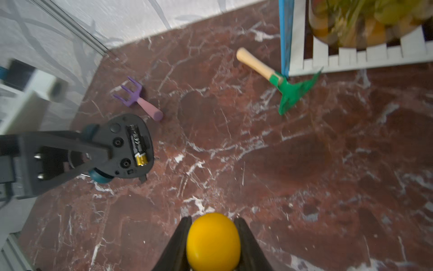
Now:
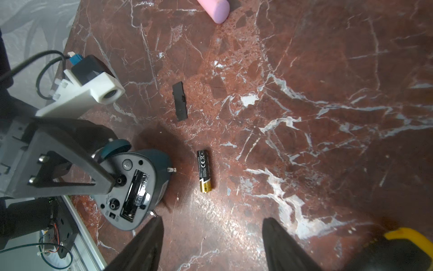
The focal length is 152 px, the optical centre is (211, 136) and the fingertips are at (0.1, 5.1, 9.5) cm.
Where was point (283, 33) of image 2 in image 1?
[189, 119]
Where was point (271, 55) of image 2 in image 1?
[186, 132]
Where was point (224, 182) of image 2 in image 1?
[172, 214]
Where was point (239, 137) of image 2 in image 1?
[177, 182]
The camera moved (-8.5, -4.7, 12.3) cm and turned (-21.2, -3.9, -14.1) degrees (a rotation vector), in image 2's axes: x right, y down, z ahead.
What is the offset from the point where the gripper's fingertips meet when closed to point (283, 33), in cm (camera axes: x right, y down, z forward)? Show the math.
Match in image 1: (189, 119)
Lens distortion: small
Without the rotation = (189, 119) rotated by (21.2, 3.9, 14.1) degrees = (210, 53)
Shift in x = 210 - 283 = -73 px
Pixels from centre = 210 - 211 = -1 px
Depth = (focal length · move right - pixels from centre · move ahead) / shift = (152 · (-8.5) - (-1) · 12.3) / (-73) = (-1292 - (-12.3)) / (-73) = -1279.7 / (-73) = 17.5 cm
Right of the camera ≈ 8.3 cm
Down from the camera ≈ -11.1 cm
Offset = (right, down, depth) - fingertips = (8.3, -11.1, 17.5) - (0.1, 5.1, 9.5) = (8.2, -16.2, 8.0) cm
Is that point where the fingertips would close? no
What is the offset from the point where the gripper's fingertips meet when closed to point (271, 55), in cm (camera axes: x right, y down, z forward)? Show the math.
Match in image 1: (186, 132)
Lens distortion: small
Without the rotation = (186, 132) rotated by (21.2, 3.9, 14.1) degrees = (204, 68)
Shift in x = 204 - 271 = -67 px
Pixels from centre = 204 - 211 = -7 px
Depth = (focal length · move right - pixels from centre · move ahead) / shift = (152 · (-8.5) - (-7) · 12.3) / (-67) = (-1292 - (-86.1)) / (-67) = -1205.9 / (-67) = 18.0 cm
Right of the camera ≈ 7.1 cm
Down from the camera ≈ -8.9 cm
Offset = (right, down, depth) - fingertips = (7.1, -8.9, 18.0) - (0.1, 5.1, 9.5) = (7.0, -14.0, 8.5) cm
Is that point where the fingertips would close? no
